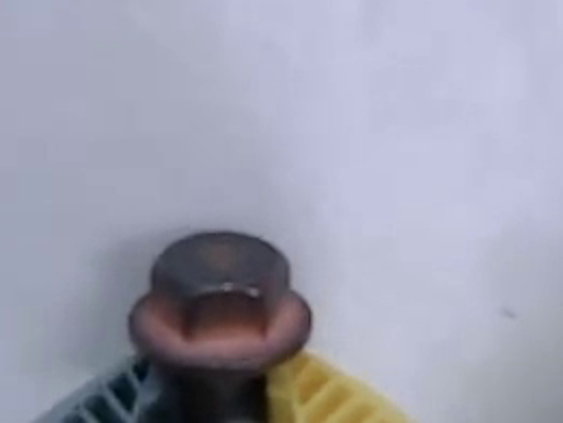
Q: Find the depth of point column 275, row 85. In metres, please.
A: around 0.109m
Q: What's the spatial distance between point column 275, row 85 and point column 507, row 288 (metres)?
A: around 0.038m
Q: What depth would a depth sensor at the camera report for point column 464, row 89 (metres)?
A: around 0.109m
